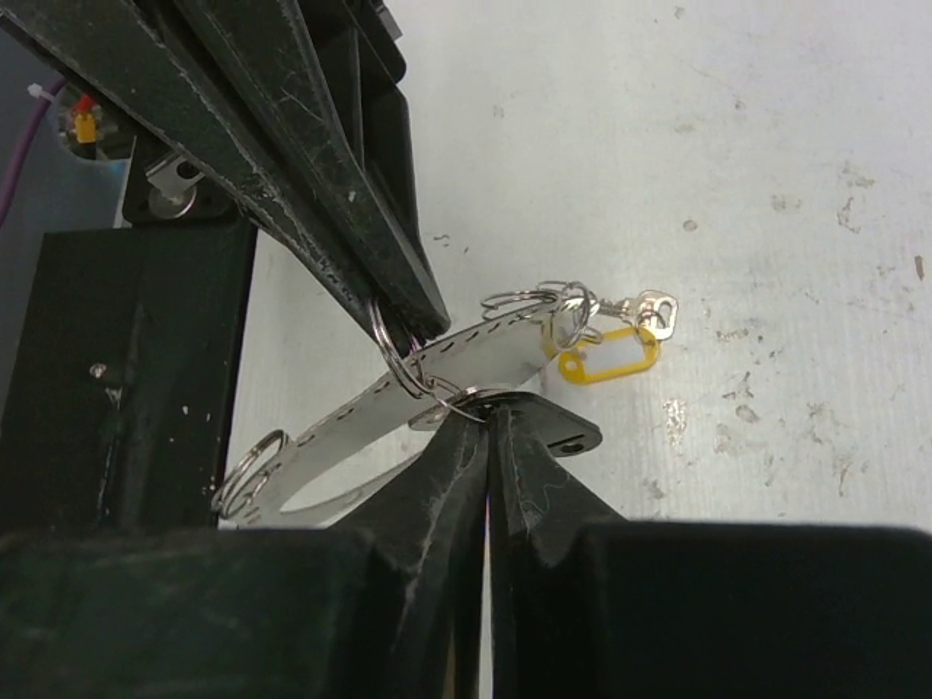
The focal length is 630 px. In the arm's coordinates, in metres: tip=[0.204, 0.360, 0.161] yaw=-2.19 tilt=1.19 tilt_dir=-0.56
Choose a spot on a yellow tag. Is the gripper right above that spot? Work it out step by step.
Yellow tag: at (625, 356)
Spot straight below the gripper: (540, 490)
Gap right in the picture ≈ 0.043 m
Gap up in the picture ≈ 0.064 m
Picture right, in the arm's axes = (cos(yaw), sin(yaw)) = (cos(-2.19), sin(-2.19)) = (-0.580, -0.814)
Picture up, in the arm's axes = (-sin(yaw), cos(yaw)) = (0.814, -0.580)
Move = gap right × picture right + gap up × picture up = 0.043 × (-0.580, -0.814) + 0.064 × (0.814, -0.580) = (0.027, -0.072) m
New position = tip + move = (0.204, 0.360) + (0.027, -0.072) = (0.231, 0.288) m
Length of the move = √(0.027² + (-0.072)²) = 0.077 m
Lined up (within 0.02 m)? 0.077 ≥ 0.02, so no
